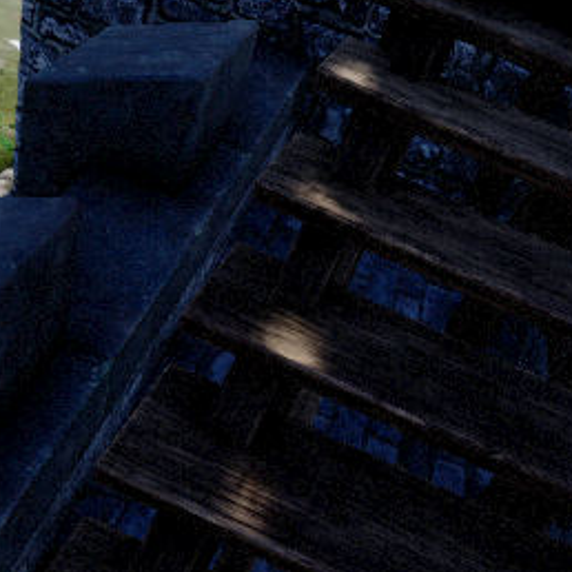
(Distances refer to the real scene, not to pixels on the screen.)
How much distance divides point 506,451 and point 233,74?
4.48 metres

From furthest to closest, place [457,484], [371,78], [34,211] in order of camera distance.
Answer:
[457,484]
[34,211]
[371,78]

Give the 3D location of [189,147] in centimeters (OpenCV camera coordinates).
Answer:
(-66, -99, 505)

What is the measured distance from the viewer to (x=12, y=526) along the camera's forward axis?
3300 millimetres

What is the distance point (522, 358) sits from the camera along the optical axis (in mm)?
6610

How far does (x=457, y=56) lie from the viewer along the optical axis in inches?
293

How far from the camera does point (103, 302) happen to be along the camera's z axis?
4324mm

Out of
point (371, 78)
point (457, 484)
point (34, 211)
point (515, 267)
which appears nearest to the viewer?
point (515, 267)

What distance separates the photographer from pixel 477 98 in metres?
2.07

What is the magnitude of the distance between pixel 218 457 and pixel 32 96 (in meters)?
4.23

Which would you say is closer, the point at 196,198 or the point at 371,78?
the point at 371,78

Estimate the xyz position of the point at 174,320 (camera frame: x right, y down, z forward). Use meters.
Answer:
(-0.83, 0.25, 5.50)

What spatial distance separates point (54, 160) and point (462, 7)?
397 centimetres

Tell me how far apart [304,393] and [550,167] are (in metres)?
1.53

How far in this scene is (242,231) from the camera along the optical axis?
701 centimetres

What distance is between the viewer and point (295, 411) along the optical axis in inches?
112

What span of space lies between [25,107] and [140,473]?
4294mm

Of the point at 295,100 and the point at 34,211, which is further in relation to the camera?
the point at 295,100

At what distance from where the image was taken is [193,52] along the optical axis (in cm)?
514

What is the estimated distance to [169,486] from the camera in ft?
4.95

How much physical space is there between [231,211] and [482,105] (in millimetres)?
4285

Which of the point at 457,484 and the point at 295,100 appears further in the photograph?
the point at 295,100

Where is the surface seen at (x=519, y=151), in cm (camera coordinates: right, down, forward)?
(64, -36, 186)
